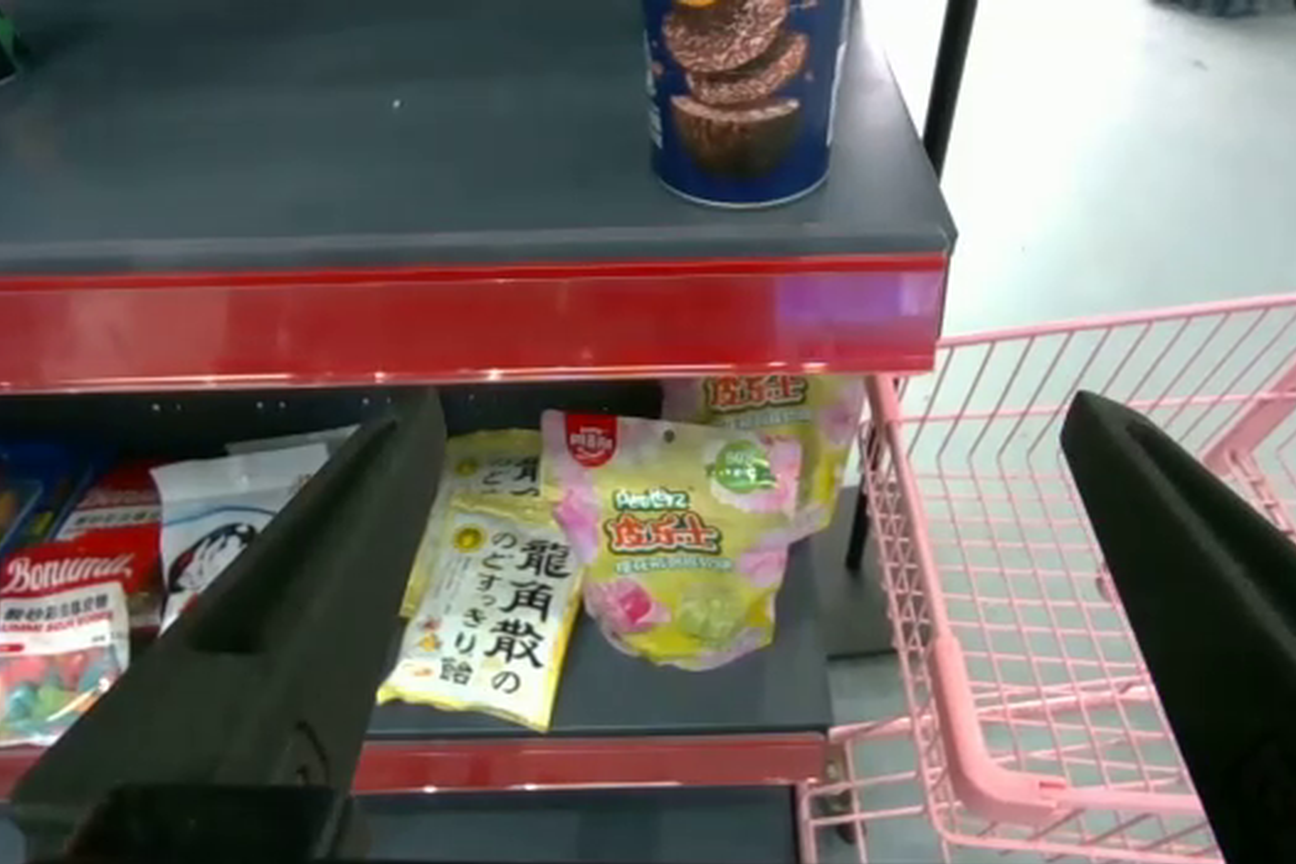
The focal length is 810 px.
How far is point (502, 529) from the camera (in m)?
0.68
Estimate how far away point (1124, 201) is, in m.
2.02
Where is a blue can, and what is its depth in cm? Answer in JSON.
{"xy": [744, 53], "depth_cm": 24.1}
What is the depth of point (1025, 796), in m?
0.35
